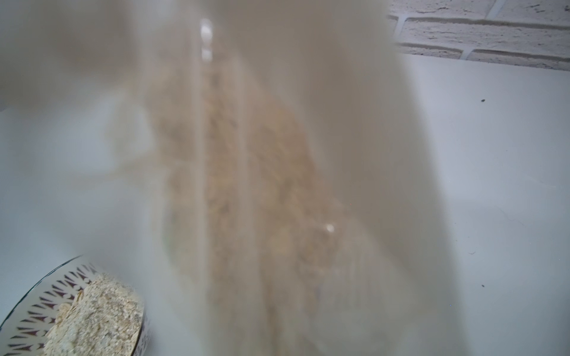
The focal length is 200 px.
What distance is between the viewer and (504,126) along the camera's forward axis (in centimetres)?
31.3

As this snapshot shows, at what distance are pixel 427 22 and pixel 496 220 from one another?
37.6cm

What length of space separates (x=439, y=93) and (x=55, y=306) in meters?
0.60

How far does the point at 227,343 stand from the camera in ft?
0.54

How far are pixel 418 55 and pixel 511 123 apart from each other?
0.24 metres

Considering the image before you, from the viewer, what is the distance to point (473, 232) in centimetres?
22.3

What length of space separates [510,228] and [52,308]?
0.46 m

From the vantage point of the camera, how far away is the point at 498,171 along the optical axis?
26.6 cm

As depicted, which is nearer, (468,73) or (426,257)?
(426,257)

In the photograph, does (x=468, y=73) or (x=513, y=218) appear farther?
(x=468, y=73)

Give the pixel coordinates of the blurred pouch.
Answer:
(278, 154)

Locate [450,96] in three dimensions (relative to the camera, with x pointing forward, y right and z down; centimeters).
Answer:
(37.0, 32.2, -13.7)

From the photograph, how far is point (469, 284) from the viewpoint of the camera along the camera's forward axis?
0.640ft

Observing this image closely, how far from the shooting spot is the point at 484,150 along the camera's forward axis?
0.946 feet

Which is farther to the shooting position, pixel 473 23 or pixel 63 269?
pixel 473 23

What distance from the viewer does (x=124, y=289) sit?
7.54 inches

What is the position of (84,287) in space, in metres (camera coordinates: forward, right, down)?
(0.189, -0.182, 0.099)

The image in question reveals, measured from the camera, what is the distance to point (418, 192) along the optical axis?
25.6 centimetres
